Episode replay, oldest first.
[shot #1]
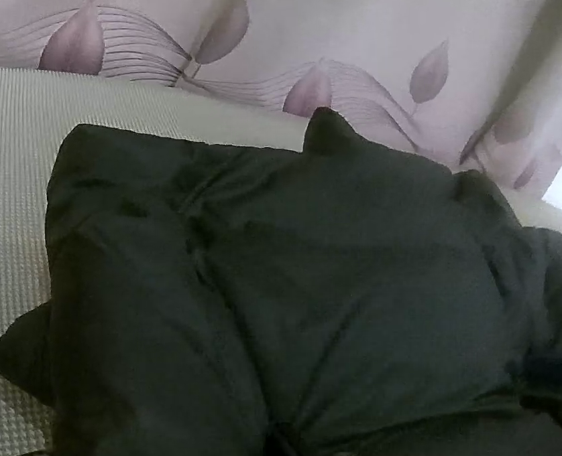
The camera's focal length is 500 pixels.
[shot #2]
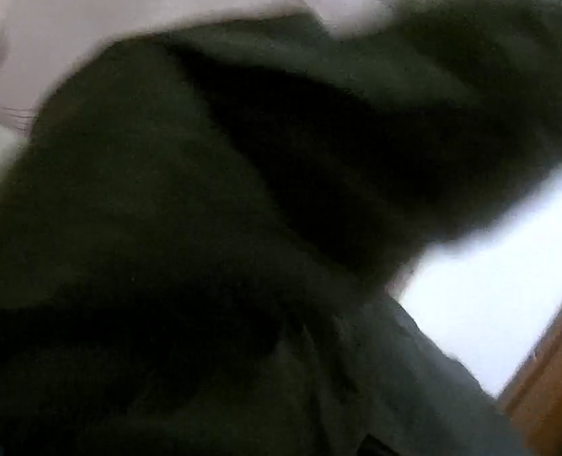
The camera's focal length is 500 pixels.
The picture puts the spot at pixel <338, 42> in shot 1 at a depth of 48.7 centimeters.
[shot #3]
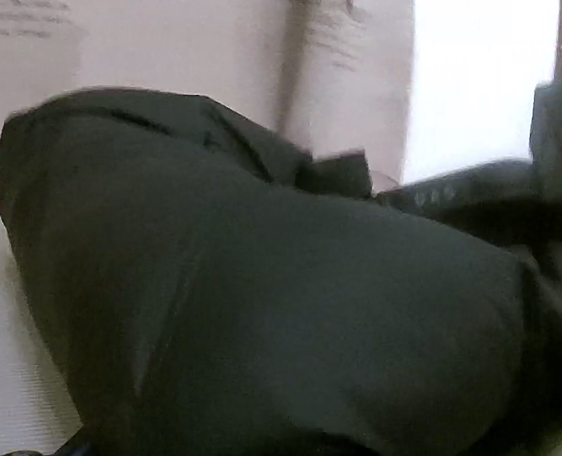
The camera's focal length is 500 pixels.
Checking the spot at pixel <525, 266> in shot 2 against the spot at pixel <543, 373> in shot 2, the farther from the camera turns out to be the spot at pixel <543, 373> in shot 2.
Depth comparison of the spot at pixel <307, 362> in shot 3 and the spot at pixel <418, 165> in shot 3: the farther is the spot at pixel <418, 165> in shot 3.
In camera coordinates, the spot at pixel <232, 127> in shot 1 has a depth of 42.1 centimeters.
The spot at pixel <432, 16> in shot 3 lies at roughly 68.5 centimeters from the camera.
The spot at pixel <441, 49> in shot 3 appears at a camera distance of 71.3 centimeters.
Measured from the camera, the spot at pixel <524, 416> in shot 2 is 99.7 centimeters away.
